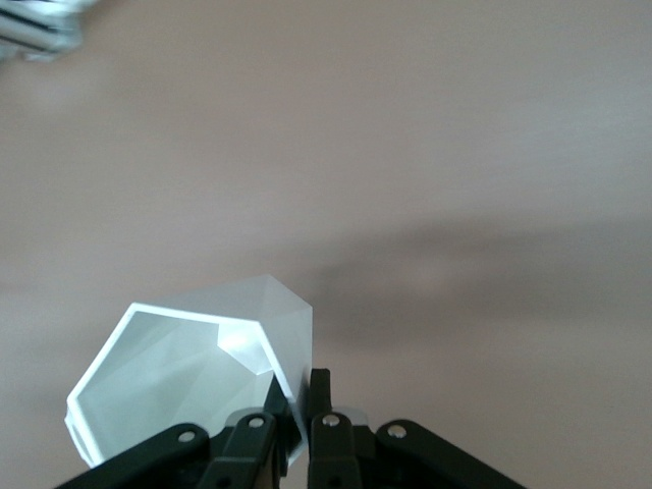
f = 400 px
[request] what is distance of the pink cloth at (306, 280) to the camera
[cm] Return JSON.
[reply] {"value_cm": null}
[request] What depth does the camera see pixel (483, 24) at (cm)? Return JSON.
[reply] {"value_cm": 29.1}
[request] Give the pixel coordinates of a white faceted cup. Return JSON.
[reply] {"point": [195, 378]}
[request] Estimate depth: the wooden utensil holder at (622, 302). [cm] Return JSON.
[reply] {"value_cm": null}
